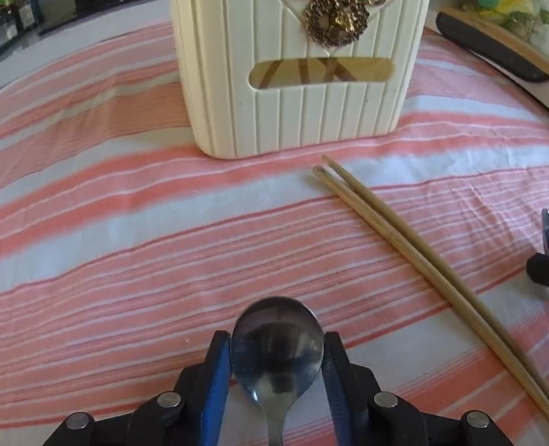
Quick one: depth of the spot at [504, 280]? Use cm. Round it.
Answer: 15 cm from the camera.
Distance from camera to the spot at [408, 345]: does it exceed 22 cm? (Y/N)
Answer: N
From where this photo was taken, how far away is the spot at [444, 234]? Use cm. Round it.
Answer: Looks like 17 cm.
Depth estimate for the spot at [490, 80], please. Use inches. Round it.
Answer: It's 14 in away.
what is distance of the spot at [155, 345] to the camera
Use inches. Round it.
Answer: It's 5 in away.
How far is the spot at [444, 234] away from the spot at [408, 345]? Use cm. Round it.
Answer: They're about 8 cm apart.
